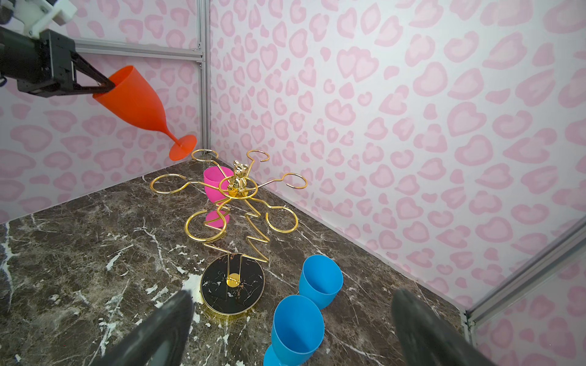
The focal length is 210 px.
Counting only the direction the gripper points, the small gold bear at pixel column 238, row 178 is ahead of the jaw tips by 252 millimetres.
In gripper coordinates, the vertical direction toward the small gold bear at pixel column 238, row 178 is down.
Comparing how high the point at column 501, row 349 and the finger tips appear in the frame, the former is lower.
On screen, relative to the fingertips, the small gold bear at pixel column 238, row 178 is higher.
